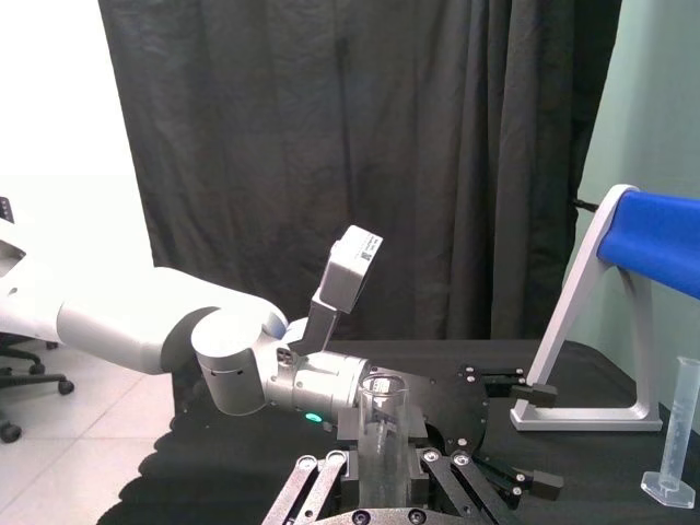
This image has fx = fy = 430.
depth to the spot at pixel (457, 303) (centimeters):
102.1
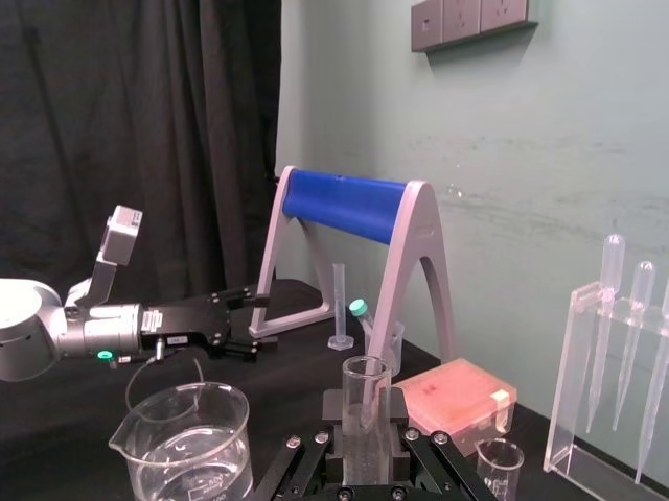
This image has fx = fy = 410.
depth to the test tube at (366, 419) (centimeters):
14.7
